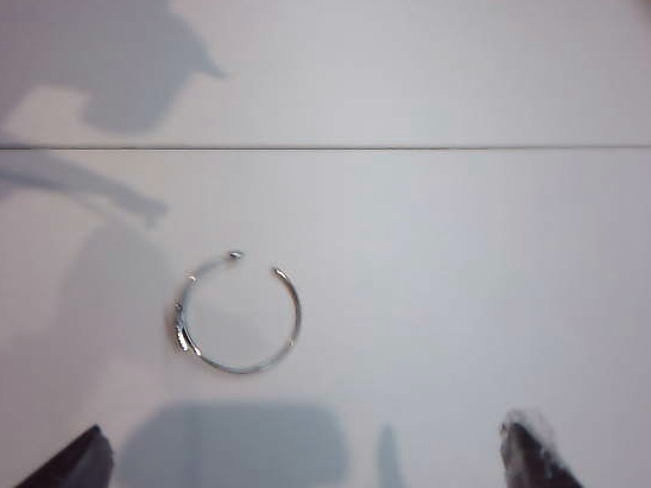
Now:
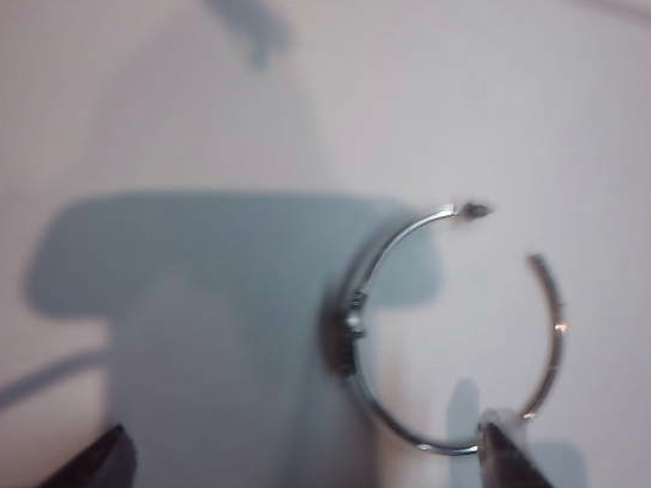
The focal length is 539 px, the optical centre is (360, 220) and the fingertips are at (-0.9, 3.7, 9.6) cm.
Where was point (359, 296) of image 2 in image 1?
[179, 305]
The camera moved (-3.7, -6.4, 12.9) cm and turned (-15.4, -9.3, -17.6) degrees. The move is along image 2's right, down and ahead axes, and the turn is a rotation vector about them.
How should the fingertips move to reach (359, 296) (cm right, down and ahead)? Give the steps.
In image 1: (179, 305)
Lens distortion: small
Corrected for the turn = (179, 305) rotated by (15.4, 9.3, 17.6) degrees = (276, 117)
Parallax in y = 117 - 296 = -179 px
Pixels from centre = 117 - 220 = -103 px
Depth = (focal length * move down - pixels from centre * move ahead) / parallax = (539 * (-6.4) - (-103) * 12.9) / (-179) = (-3449.6 - (-1328.7)) / (-179) = -2120.9 / (-179) = 11.8 cm
Right of the camera = (x - centre x) * depth / focal length = (359 - 360) * 11.8 / 539 = 0.0 cm
Down from the camera = (y - centre y) * depth / focal length = (296 - 220) * 11.8 / 539 = 1.7 cm
Offset = (right, down, depth) - fingertips = (0.0, 1.7, 11.8) - (-0.9, 3.7, 9.6) = (0.9, -2.0, 2.2) cm
Would the fingertips close on that exact spot? no
